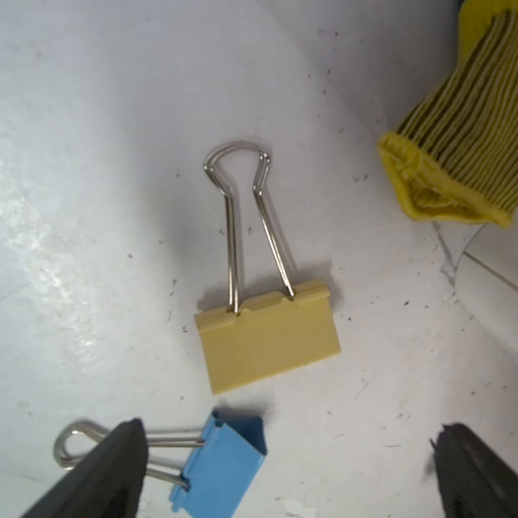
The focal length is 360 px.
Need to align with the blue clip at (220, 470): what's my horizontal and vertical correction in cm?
left: 3.4 cm, then down: 7.0 cm

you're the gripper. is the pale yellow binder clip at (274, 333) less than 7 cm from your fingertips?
yes

